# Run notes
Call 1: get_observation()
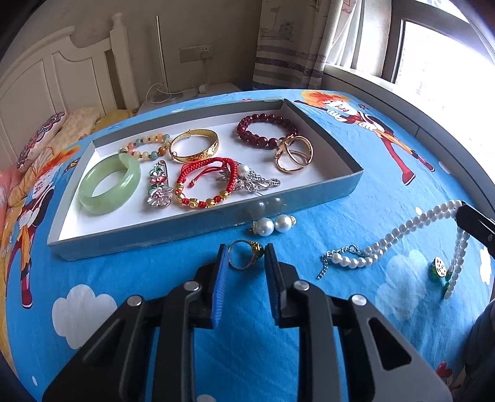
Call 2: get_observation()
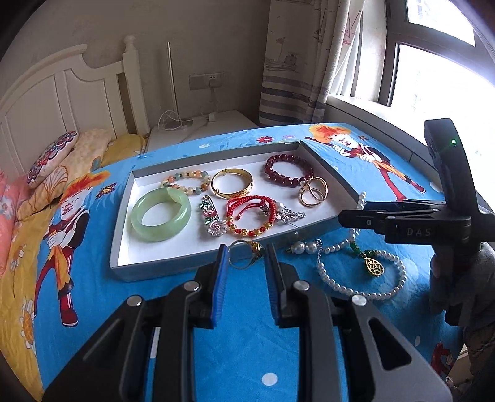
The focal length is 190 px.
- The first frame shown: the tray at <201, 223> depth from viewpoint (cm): 12.7
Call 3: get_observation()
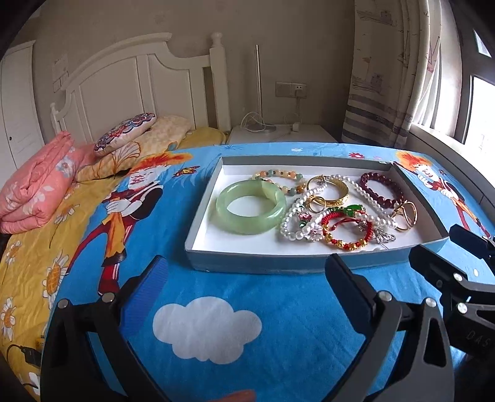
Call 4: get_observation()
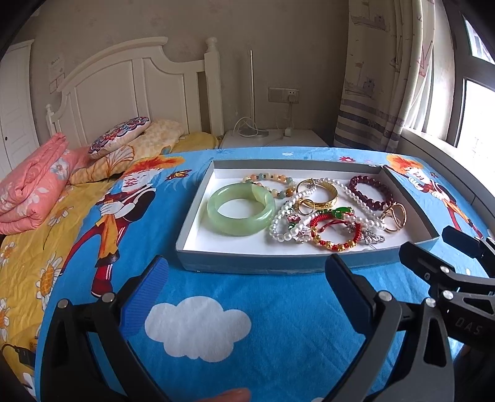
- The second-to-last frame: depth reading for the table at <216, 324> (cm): 12.6
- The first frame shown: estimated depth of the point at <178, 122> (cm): 22.8
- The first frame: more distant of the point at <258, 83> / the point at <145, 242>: point at <258, 83>
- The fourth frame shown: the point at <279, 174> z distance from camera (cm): 28.5
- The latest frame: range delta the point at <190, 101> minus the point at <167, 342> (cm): 80.3
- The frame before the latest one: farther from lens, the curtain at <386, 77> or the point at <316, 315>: curtain at <386, 77>
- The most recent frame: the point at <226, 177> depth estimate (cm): 28.9
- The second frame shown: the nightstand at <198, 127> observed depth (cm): 84.1
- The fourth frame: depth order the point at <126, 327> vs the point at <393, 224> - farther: point at <393, 224>
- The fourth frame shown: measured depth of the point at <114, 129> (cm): 76.2
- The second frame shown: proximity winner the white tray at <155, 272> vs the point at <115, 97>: white tray at <155, 272>
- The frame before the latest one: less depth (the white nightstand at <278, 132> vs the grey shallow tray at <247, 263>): grey shallow tray
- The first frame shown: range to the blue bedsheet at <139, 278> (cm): 11.7
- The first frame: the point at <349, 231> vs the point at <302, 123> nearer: point at <349, 231>
